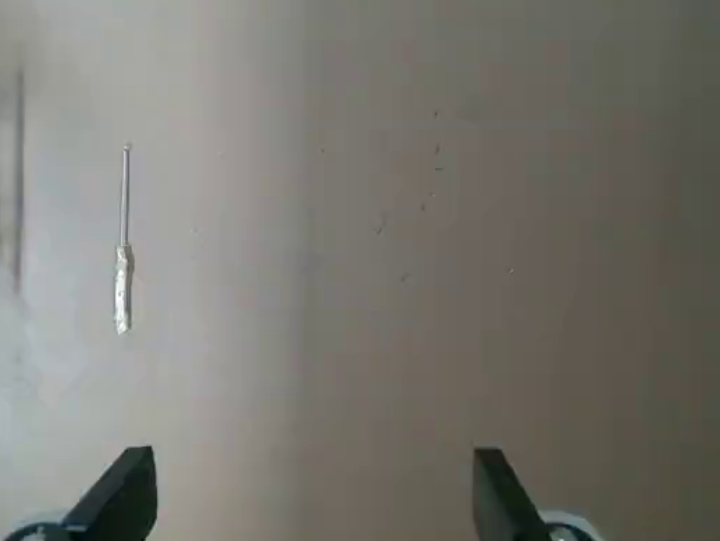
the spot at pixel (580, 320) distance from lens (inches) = 22.9
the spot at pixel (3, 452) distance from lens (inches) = 22.6
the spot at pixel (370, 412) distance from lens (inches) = 23.0
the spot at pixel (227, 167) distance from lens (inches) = 21.7
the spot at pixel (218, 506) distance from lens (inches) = 23.2
